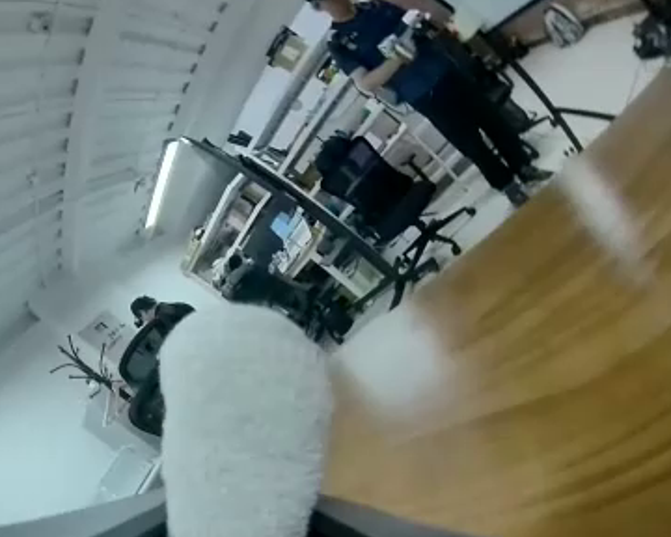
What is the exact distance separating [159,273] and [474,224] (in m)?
3.538

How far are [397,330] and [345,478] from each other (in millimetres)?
210

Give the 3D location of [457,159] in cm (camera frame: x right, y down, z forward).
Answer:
(126.8, -112.8, 302.6)

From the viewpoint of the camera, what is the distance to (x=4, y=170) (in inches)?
46.22

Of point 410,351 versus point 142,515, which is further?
point 410,351

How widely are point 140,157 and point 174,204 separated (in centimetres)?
106.8

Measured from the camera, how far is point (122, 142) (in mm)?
2390

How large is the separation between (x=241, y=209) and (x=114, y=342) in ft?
7.684

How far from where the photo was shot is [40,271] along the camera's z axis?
1953 millimetres

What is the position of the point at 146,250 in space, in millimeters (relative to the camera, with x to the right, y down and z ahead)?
(-2626, -388, 3488)

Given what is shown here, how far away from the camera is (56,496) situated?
1.009 meters

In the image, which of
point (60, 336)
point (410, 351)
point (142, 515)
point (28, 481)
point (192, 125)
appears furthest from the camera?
point (192, 125)

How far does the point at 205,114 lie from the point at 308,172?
4.869 feet

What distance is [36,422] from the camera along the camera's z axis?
1.288 metres

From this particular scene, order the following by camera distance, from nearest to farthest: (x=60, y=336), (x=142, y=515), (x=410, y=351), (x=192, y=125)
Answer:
(x=142, y=515)
(x=410, y=351)
(x=60, y=336)
(x=192, y=125)

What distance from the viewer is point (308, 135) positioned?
2.988 meters

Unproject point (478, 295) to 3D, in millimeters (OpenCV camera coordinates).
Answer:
(159, 24, 321)

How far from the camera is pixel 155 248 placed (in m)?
3.613

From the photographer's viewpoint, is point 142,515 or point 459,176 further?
point 459,176

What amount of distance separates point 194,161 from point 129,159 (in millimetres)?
1083

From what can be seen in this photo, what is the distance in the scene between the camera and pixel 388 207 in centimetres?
234.5

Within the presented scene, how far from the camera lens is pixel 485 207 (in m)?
2.095

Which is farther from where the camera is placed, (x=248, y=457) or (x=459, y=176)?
(x=459, y=176)
